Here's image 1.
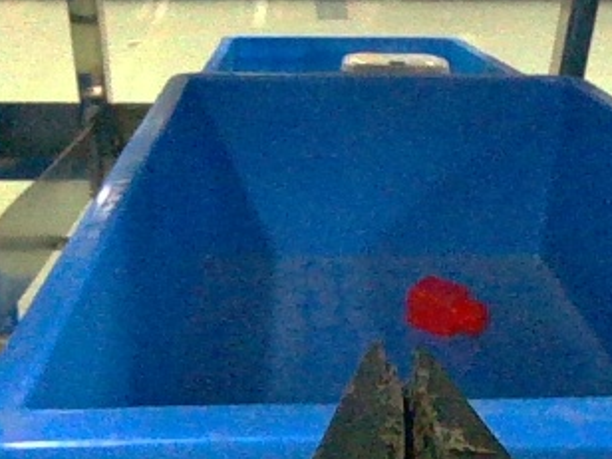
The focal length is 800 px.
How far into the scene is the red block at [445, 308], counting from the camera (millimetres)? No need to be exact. approximately 608mm
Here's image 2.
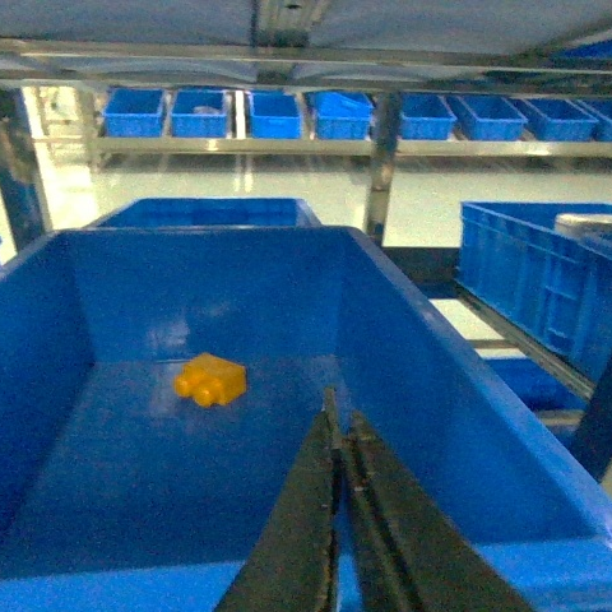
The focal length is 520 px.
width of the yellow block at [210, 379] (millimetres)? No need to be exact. approximately 72mm
